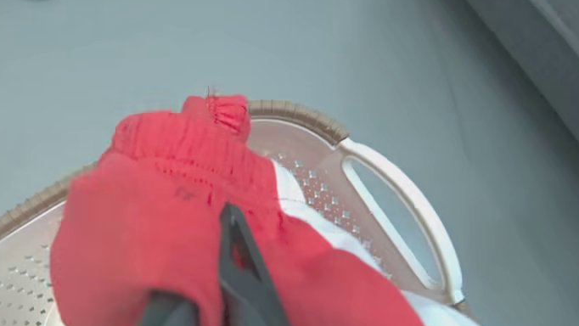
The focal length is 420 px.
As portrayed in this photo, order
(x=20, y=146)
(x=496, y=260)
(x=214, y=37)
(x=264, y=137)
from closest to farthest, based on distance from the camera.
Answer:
(x=264, y=137), (x=20, y=146), (x=496, y=260), (x=214, y=37)

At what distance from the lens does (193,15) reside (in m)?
0.478

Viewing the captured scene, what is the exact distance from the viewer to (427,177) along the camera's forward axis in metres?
0.450

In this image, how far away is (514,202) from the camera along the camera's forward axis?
0.455 metres

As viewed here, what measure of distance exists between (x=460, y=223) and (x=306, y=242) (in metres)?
0.375

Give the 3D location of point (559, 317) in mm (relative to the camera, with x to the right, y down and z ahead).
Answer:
(251, 145, 415)

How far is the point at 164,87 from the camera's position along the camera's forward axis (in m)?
0.440

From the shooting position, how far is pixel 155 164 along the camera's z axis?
3.75 inches

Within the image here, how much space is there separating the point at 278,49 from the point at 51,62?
252 millimetres

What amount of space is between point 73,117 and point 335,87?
0.283 metres

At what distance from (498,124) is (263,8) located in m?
0.290

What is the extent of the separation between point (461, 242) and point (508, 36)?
0.687 feet

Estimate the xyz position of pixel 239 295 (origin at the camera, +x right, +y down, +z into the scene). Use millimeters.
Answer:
(-8, 23, 70)

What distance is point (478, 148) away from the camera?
474mm

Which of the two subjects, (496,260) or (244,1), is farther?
(244,1)

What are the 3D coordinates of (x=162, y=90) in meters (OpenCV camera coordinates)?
(-0.136, -0.079, 0.438)

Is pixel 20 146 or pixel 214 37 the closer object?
pixel 20 146

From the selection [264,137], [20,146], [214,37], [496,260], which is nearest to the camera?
[264,137]

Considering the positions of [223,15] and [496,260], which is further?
[223,15]

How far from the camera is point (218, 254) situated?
0.258ft

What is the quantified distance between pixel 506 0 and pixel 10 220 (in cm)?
45.5

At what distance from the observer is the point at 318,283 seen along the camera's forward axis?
8.9 centimetres

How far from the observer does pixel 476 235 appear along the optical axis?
0.434m
